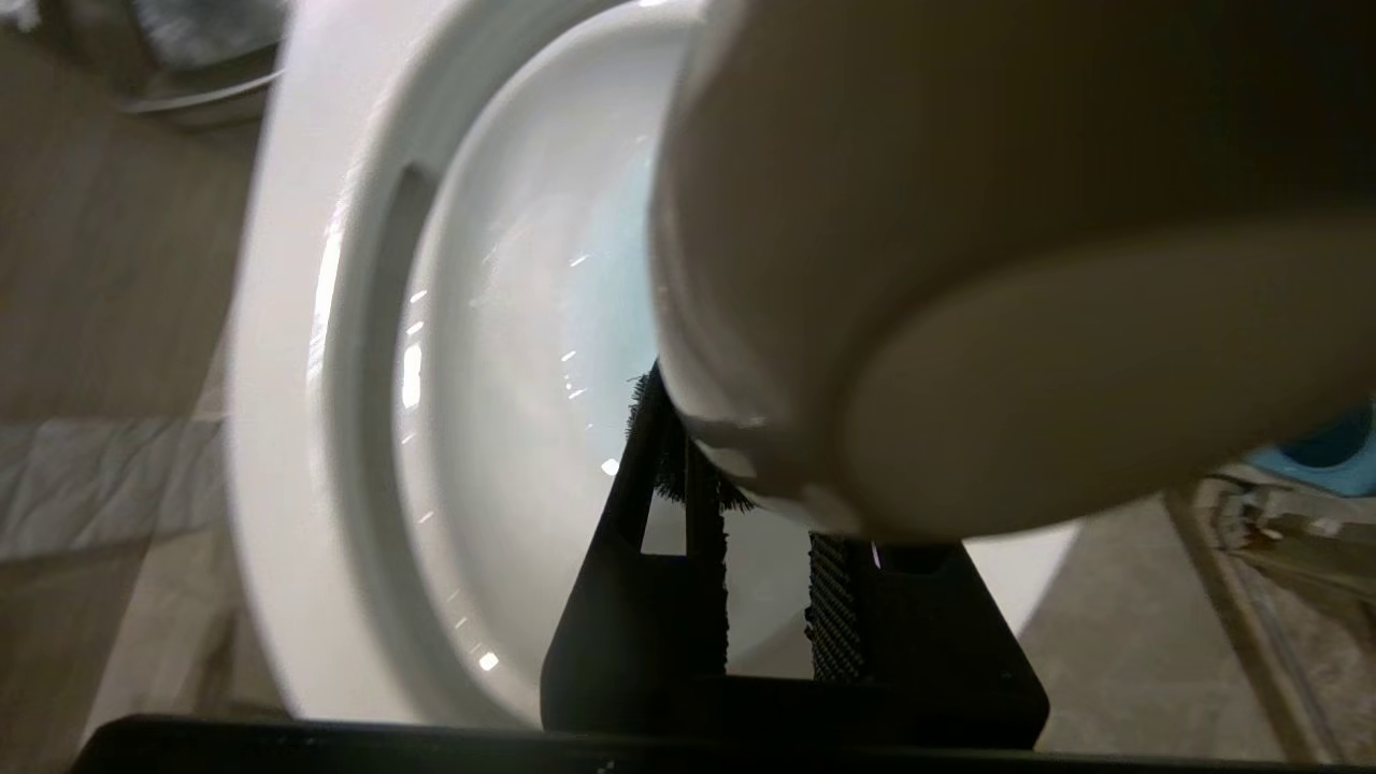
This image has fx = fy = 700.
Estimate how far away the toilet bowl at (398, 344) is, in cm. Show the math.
Actual size: about 21.5 cm
Opposite edges: (235, 322), (634, 376)
Size in pixels = sqrt((634 - 235)^2 + (376 - 322)^2) = 403 px
Distance from the camera = focal length * actual size / size in pixels = 700 * 21.5 / 403 = 37.3 cm
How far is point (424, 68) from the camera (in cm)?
28.8
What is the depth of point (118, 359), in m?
0.627
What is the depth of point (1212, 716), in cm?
63.9
